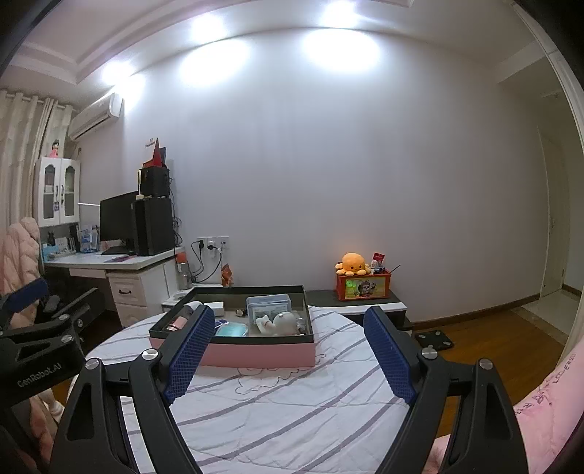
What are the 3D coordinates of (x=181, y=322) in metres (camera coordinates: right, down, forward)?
(-0.203, 0.139, 0.381)

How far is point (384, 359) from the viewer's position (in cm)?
8.5

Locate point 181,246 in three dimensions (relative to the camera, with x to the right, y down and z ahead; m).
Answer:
(-0.790, -0.025, 1.540)

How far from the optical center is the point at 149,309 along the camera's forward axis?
110.7 cm

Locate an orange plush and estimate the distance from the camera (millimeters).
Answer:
[352, 263], 1287 millimeters

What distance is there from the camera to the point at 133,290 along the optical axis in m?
1.06

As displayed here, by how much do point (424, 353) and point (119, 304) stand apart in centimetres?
152.4

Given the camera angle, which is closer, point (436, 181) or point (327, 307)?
point (327, 307)

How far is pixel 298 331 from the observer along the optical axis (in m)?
0.40

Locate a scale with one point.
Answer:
(434, 339)

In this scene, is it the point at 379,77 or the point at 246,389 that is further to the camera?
the point at 379,77

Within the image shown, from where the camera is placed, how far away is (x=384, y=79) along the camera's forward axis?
4.093 feet

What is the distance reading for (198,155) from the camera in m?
1.45

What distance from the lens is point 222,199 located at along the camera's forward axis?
4.874 feet

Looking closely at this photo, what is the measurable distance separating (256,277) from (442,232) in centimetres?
142.3

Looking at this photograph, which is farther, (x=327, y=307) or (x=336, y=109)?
(x=336, y=109)

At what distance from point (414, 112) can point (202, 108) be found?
162.0cm

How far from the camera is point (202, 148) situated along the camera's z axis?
1435 millimetres

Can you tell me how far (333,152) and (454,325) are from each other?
1711 mm
